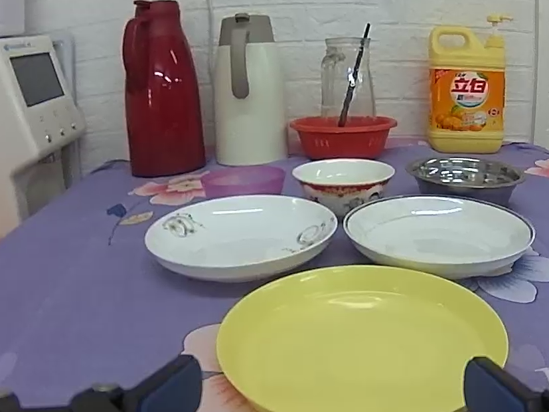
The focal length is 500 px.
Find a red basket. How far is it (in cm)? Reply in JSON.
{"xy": [324, 138], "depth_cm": 79.0}
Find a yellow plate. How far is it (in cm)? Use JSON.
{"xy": [346, 354], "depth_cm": 31.5}
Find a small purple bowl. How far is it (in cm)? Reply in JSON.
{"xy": [225, 181], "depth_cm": 55.6}
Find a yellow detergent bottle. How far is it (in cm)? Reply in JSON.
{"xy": [465, 72], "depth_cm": 84.0}
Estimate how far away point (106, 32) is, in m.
0.835
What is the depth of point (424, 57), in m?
0.930
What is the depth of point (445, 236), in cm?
48.7
